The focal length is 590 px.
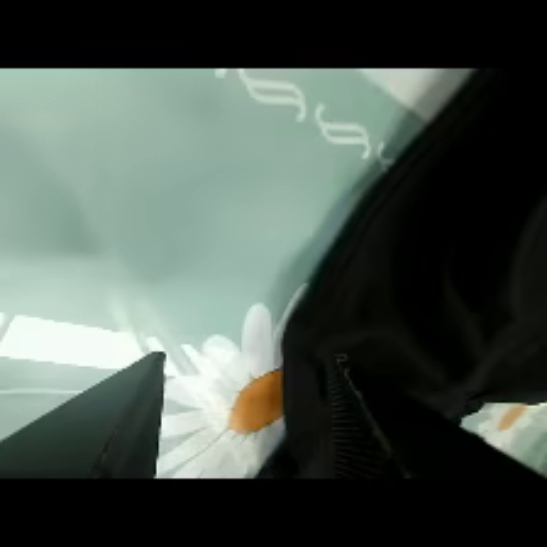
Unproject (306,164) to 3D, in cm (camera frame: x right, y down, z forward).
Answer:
(1.7, -4.0, 19.8)

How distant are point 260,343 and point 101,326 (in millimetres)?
72

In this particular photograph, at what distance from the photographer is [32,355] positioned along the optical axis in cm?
17.2

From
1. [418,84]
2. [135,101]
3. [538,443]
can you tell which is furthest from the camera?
[538,443]

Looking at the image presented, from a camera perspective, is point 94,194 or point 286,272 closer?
point 94,194

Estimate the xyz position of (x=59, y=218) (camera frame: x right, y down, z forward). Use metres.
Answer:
(-0.052, -0.017, 0.155)

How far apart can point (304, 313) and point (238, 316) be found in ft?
0.110

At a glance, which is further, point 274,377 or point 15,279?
point 274,377

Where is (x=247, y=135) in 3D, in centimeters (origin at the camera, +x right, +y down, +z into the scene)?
(-0.2, -4.5, 17.8)

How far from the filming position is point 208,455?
0.254 meters

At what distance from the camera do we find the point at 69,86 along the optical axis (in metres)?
0.139

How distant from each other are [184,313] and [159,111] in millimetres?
73

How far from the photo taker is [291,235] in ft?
0.697

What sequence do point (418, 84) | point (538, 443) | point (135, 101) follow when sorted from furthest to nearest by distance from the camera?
1. point (538, 443)
2. point (418, 84)
3. point (135, 101)

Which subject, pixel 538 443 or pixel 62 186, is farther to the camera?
pixel 538 443

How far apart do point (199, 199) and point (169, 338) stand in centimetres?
5.2

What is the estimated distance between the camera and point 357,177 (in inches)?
8.49

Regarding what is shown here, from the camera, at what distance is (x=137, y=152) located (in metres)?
0.159

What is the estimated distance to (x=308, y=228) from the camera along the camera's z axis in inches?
8.51

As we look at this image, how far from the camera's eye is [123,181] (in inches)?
6.32

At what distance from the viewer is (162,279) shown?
0.188 meters

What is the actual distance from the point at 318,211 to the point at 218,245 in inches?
1.69
